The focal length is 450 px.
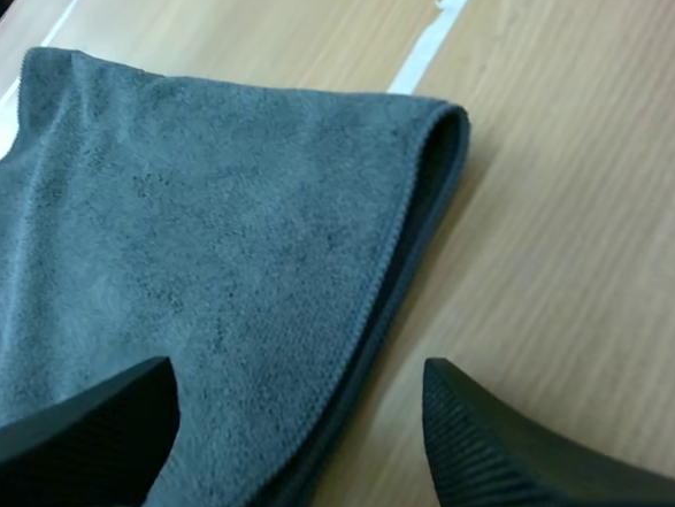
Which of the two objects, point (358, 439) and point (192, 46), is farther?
point (192, 46)

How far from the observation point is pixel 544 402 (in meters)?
0.10

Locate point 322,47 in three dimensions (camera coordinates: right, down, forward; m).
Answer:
(-0.006, -0.091, 0.198)

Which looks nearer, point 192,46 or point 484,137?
point 484,137

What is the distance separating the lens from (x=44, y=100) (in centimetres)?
29.4

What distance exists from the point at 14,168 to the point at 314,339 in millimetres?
270

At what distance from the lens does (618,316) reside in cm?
10.0

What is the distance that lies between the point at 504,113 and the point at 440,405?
9.1cm

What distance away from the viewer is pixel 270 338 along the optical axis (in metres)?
0.14

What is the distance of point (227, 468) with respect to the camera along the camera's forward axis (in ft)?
0.43

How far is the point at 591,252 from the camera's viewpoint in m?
0.11

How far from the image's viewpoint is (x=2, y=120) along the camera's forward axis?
404mm

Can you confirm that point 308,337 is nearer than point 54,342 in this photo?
Yes

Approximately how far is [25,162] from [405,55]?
0.25 meters

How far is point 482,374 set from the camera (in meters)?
0.11

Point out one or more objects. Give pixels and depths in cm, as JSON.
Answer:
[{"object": "towel", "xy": [209, 263], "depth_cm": 16.4}]

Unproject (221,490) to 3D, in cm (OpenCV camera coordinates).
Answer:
(-3.3, 6.8, 12.8)

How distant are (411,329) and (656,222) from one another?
0.217ft
